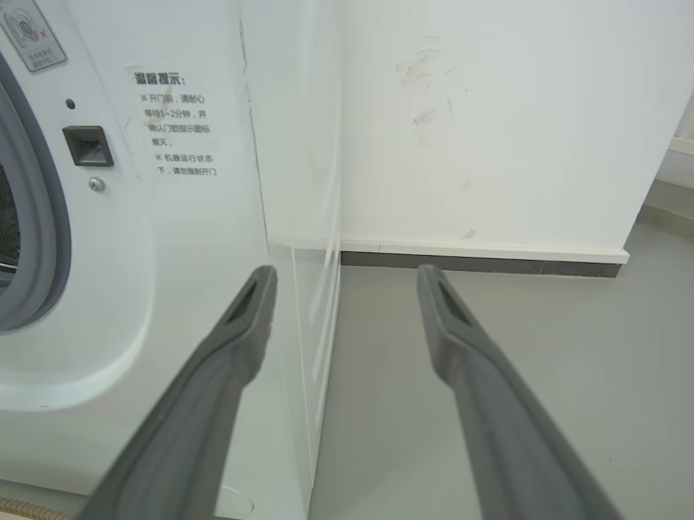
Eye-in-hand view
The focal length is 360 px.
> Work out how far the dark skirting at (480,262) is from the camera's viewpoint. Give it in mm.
880 millimeters.
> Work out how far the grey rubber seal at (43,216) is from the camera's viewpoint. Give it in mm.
214 millimeters.
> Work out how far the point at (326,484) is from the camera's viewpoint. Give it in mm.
492 millimeters.
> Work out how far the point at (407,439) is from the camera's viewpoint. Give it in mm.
546 millimeters.
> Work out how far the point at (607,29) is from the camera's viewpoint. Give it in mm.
607 millimeters.
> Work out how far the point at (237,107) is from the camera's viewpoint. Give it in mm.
155 millimeters.
